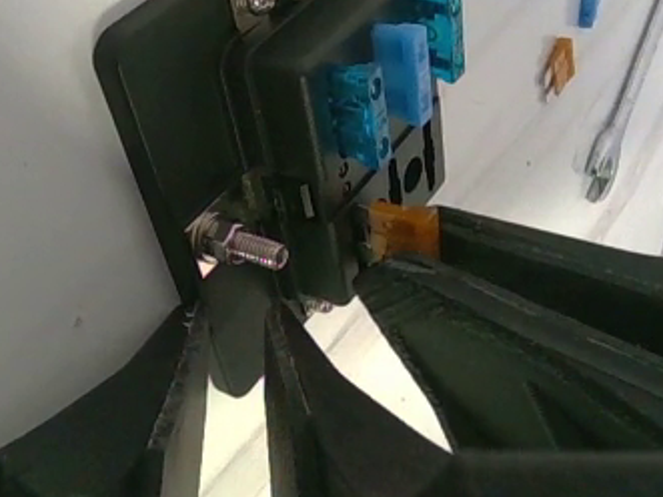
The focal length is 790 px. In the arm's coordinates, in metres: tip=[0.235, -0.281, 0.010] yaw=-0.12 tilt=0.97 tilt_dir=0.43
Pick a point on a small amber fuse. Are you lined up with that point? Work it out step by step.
Small amber fuse: pixel (401, 229)
Going straight down, the gripper lands at: (199, 312)
Error right in the picture ≈ 0.023 m
Error up in the picture ≈ 0.018 m
Picture right, in the arm's axes = (cos(yaw), sin(yaw)) = (cos(-0.12), sin(-0.12)) = (0.993, -0.120)
Picture up, in the arm's axes = (-sin(yaw), cos(yaw)) = (0.120, 0.993)
Move = error right × picture right + error up × picture up = 0.023 × (0.993, -0.120) + 0.018 × (0.120, 0.993) = (0.025, 0.015) m
Goal = tip + move = (0.235, -0.281) + (0.025, 0.015) = (0.260, -0.266) m
Length of the move = √(0.025² + 0.015²) = 0.029 m
Lined up (within 0.02 m)? 0.029 ≥ 0.02, so no
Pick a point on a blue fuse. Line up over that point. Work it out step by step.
Blue fuse: pixel (401, 45)
Going straight down, the gripper lands at: (199, 312)
Error right in the picture ≈ 0.023 m
Error up in the picture ≈ 0.050 m
Picture right, in the arm's axes = (cos(yaw), sin(yaw)) = (cos(-0.12), sin(-0.12)) = (0.993, -0.120)
Picture up, in the arm's axes = (-sin(yaw), cos(yaw)) = (0.120, 0.993)
Move = error right × picture right + error up × picture up = 0.023 × (0.993, -0.120) + 0.050 × (0.120, 0.993) = (0.029, 0.047) m
Goal = tip + move = (0.235, -0.281) + (0.029, 0.047) = (0.264, -0.234) m
Length of the move = √(0.029² + 0.047²) = 0.055 m
Lined up before moving (within 0.02 m)? 0.055 ≥ 0.02, so no
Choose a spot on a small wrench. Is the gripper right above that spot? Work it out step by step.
Small wrench: pixel (601, 165)
Going straight down, the gripper lands at: (199, 312)
Error right in the picture ≈ 0.275 m
Error up in the picture ≈ -0.049 m (measured in the arm's xy plane; from this camera angle, the point appears above the landing spot)
Picture right, in the arm's axes = (cos(yaw), sin(yaw)) = (cos(-0.12), sin(-0.12)) = (0.993, -0.120)
Picture up, in the arm's axes = (-sin(yaw), cos(yaw)) = (0.120, 0.993)
Move = error right × picture right + error up × picture up = 0.275 × (0.993, -0.120) + (-0.049) × (0.120, 0.993) = (0.267, -0.082) m
Goal = tip + move = (0.235, -0.281) + (0.267, -0.082) = (0.502, -0.363) m
Length of the move = √(0.267² + (-0.082)²) = 0.279 m
Lined up (within 0.02 m)? 0.279 ≥ 0.02, so no
